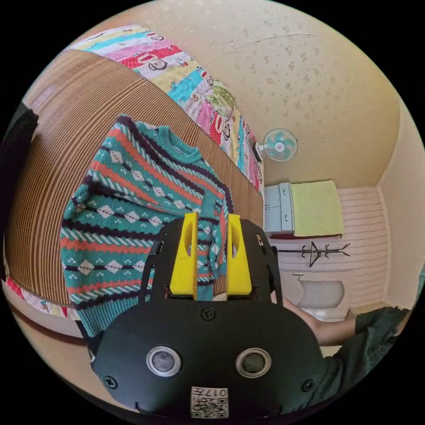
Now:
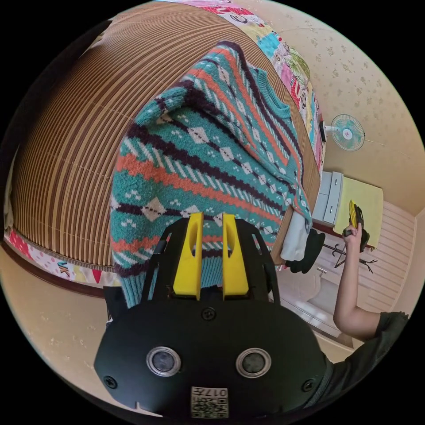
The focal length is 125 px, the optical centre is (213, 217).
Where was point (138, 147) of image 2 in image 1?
[68, 232]
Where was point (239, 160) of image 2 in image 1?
[146, 217]
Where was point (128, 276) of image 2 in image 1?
[80, 309]
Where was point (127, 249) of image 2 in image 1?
[75, 292]
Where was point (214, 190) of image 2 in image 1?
[127, 246]
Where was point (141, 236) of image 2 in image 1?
[81, 284]
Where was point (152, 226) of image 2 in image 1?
[88, 278]
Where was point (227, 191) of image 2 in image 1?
[138, 244]
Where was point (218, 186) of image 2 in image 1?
[129, 242]
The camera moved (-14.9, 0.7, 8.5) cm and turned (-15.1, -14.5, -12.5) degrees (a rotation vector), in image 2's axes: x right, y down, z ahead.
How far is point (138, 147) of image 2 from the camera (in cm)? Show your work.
In image 1: (68, 232)
Lens distortion: too large to triangulate
Estimated depth ≈ 11.4 cm
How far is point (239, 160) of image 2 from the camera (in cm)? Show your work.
In image 1: (146, 217)
Lens distortion: too large to triangulate
Estimated depth ≈ 25.4 cm
